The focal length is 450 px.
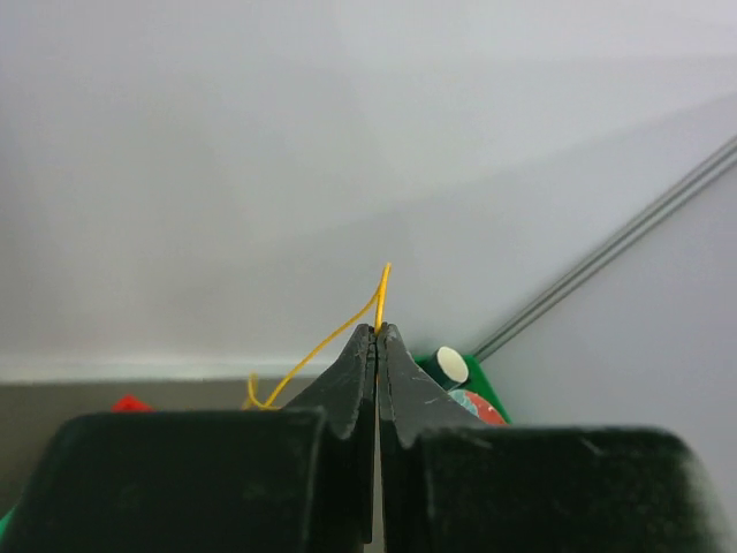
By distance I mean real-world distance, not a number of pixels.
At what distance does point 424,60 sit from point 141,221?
0.348 m

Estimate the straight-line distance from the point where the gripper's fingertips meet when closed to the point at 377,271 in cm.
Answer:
57.7

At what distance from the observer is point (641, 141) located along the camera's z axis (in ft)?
2.359

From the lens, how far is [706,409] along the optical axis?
798 millimetres

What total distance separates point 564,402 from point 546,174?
1.822 feet

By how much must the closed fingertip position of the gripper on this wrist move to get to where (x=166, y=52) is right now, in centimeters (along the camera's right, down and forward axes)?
(-17.4, -20.6, 22.0)

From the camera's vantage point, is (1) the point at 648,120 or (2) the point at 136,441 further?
(1) the point at 648,120

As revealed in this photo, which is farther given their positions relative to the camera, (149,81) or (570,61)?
(570,61)

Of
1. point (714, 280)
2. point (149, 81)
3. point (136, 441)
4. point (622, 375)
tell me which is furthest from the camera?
point (622, 375)

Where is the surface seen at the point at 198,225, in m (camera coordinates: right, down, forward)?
(-0.204, -0.060, 0.521)

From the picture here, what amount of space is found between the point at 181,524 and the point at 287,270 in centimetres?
62.1

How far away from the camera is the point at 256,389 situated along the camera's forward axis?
0.764m

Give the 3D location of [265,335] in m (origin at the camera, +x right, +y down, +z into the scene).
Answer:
(-0.181, 0.097, 0.749)

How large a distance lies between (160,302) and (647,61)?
2.347 feet

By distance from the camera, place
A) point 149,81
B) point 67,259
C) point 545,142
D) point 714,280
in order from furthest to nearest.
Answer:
point 714,280 > point 545,142 > point 67,259 > point 149,81

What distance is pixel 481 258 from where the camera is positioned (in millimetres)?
818

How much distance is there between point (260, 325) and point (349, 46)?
44.7cm

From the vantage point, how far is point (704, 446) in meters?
0.795

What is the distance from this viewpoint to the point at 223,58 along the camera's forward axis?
390 millimetres

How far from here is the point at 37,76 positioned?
349 millimetres

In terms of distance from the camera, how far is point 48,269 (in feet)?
1.609

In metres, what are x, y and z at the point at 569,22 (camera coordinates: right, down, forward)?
(0.215, -0.281, 0.491)

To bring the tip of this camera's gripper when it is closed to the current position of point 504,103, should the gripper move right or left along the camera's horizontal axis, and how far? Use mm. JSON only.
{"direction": "right", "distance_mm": 159}

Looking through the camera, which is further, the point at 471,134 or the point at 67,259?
the point at 471,134

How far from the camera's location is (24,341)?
55.9 cm

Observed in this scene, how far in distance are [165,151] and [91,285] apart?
208 millimetres

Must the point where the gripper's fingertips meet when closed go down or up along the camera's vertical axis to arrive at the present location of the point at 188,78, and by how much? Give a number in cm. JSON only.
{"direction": "up", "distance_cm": 19.3}
